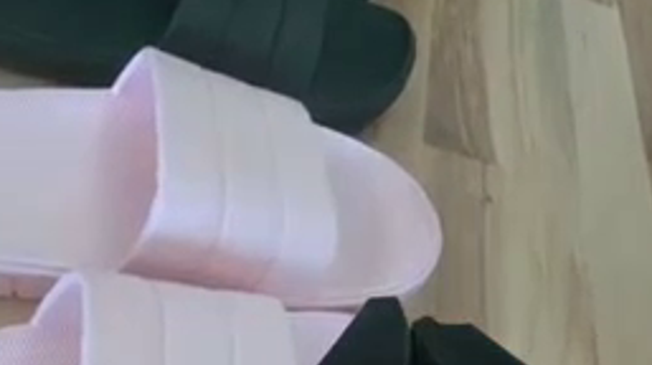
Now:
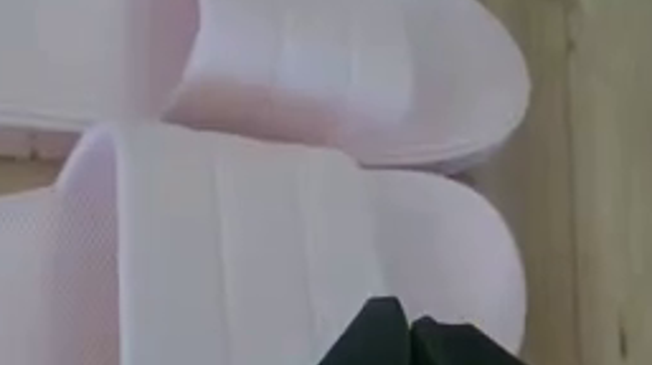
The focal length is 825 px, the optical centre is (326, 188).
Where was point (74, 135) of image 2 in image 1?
[50, 279]
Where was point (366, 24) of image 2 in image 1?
[298, 188]
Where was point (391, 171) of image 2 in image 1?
[319, 312]
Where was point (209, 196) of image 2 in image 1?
[157, 334]
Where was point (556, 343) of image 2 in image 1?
out of view
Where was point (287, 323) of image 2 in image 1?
out of view
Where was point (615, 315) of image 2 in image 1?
out of view
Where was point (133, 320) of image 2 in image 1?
out of view
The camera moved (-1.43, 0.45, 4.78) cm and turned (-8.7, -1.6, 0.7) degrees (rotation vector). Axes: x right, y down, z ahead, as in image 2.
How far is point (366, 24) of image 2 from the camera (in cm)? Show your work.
Match in image 1: (298, 188)
Lens distortion: small
Without the rotation = (298, 188) rotated by (8.7, 1.6, -0.7) degrees = (320, 62)
Disparity in x = 320 - 366 = -46 px
Pixels from centre = 320 - 326 = -6 px
Depth = (focal length × move right - pixels from centre × move ahead) / disparity = (825 × (-1.43) - (-6) × 4.78) / (-46) = (-1179.75 - (-28.68)) / (-46) = -1151.07 / (-46) = 25.0 cm
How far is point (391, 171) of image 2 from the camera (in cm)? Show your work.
Match in image 1: (319, 312)
Lens distortion: small
Without the rotation = (319, 312) rotated by (8.7, 1.6, -0.7) degrees = (343, 186)
Disparity in x = 343 - 391 = -48 px
Pixels from centre = 343 - 326 = 17 px
Depth = (focal length × move right - pixels from centre × move ahead) / disparity = (825 × (-1.43) - 17 × 4.78) / (-48) = (-1179.75 - 81.26) / (-48) = -1261.01 / (-48) = 26.3 cm
